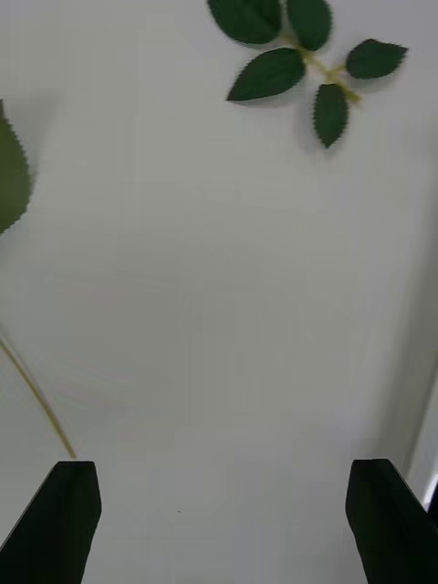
Who's closer to the camera, the surface at 405,528 or the surface at 302,439?
the surface at 405,528

Could you estimate how much farther the surface at 393,122 is from the camera than the surface at 411,518? Round it.
About 7 inches.

Not the pixel distance, the real one: how far is the surface at 416,302 from the surface at 312,315? Round it.
That's roughly 3 inches.

what is distance of the surface at 312,315 to the camera
Round it.
11 inches from the camera.

Report the depth value at the surface at 366,163. Round it.
That's 10 inches.

